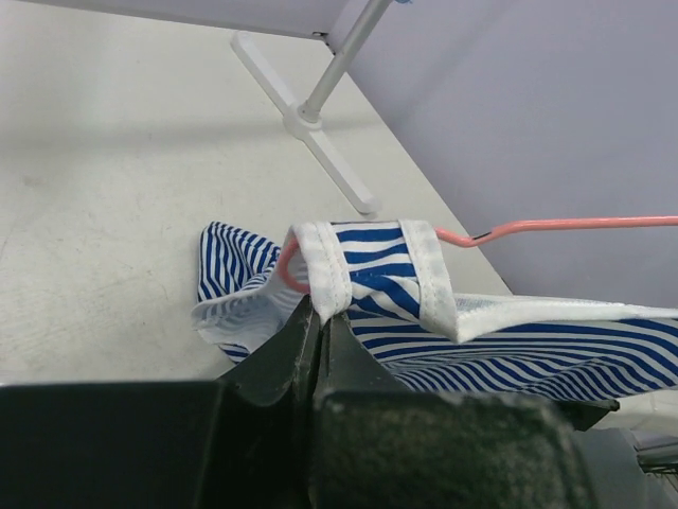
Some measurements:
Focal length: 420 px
By how much does the camera's distance to pixel (33, 365) exceed its distance to pixel (65, 483) in inches? Roughly is fine. Just the number.
11
By how much does the camera's distance to pixel (618, 181) exceed its distance to pixel (47, 22) in inches? Roughly is fine. Just the number.
6
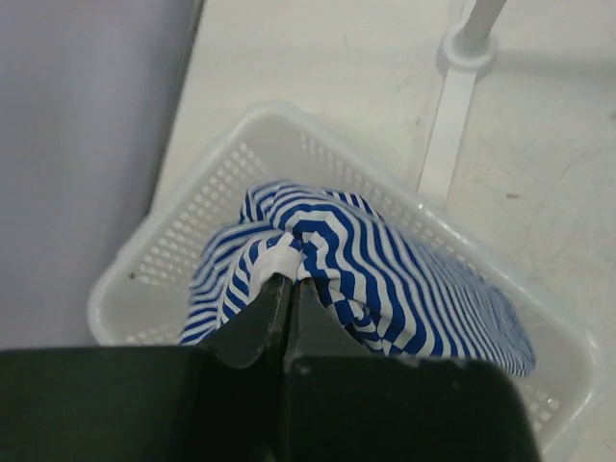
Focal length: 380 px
By how much does the camera's distance to pixel (489, 183) exceed its distance to pixel (365, 259) in inches? Roughly is fine. Just the number.
9
By how much does the camera's distance to pixel (513, 154) exceed its distance to pixel (213, 371) in inches? Roughly is fine. Just the number.
14
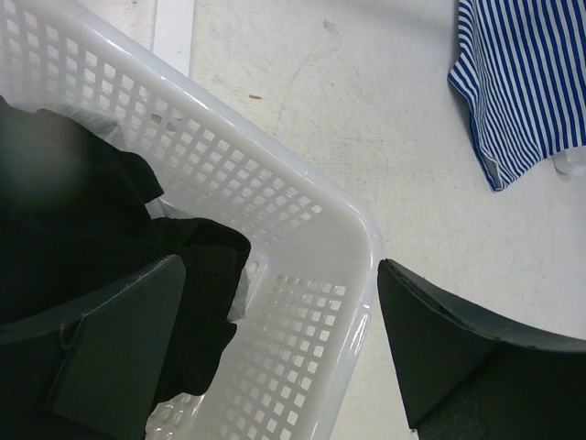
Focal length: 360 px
By how much does the camera's distance to pixel (333, 329) exceed its distance to pixel (423, 388) in inches? Roughly is fine. Just the number.
5
By how much does the camera's distance to pixel (564, 329) exceed its distance to pixel (457, 402) in inches? Roughly is fine. Just the number.
16
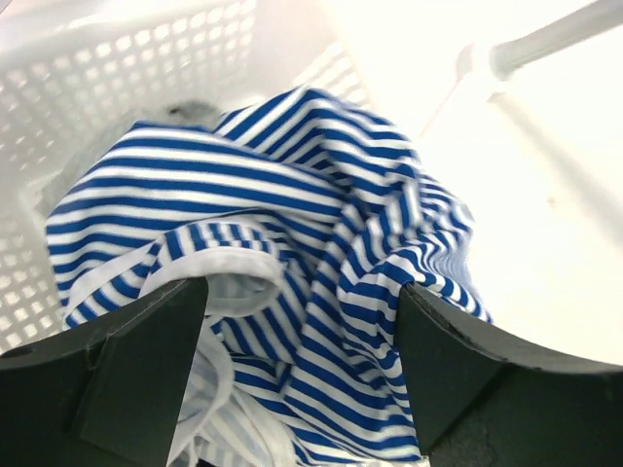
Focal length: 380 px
By how much does the camera's distance to pixel (483, 273) exceed its distance to pixel (364, 84) in inches? Roughly is fine. Just the number.
6
By how much does the camera's distance to pixel (543, 180) exceed its distance to pixel (178, 402) in inches? Roughly is fine. Just the number.
11
